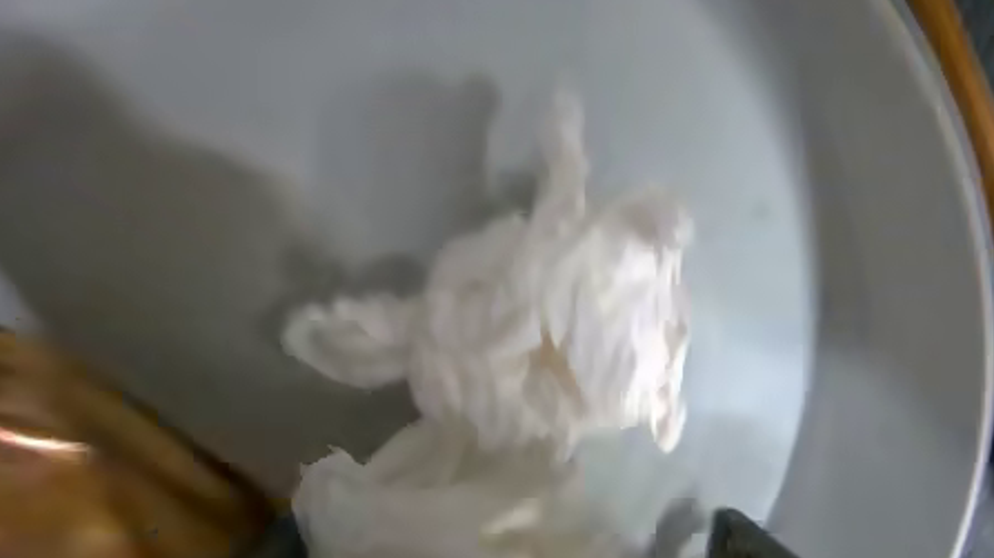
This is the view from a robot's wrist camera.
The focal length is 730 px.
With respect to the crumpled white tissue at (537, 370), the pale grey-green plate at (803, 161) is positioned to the right in the frame.
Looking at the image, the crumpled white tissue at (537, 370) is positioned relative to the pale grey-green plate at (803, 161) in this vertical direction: down.
